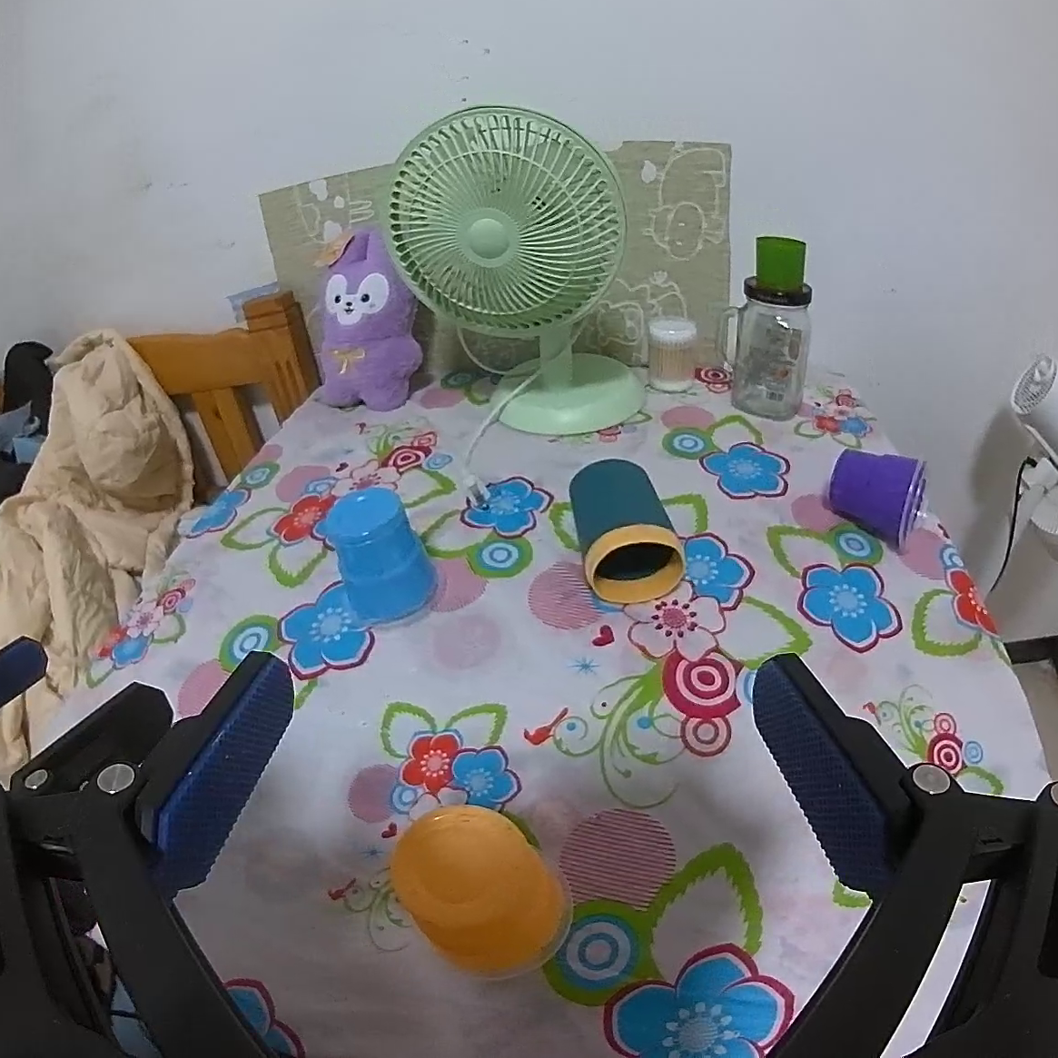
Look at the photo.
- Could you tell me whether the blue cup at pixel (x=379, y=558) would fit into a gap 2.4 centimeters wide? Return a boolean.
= False
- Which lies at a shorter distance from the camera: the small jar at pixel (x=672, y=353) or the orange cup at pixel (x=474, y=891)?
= orange cup
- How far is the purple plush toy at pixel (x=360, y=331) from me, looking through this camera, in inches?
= 24.2
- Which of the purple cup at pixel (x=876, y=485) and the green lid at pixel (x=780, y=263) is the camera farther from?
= green lid
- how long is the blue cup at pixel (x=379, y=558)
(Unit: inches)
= 3.7
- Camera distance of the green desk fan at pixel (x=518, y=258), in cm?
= 42.7
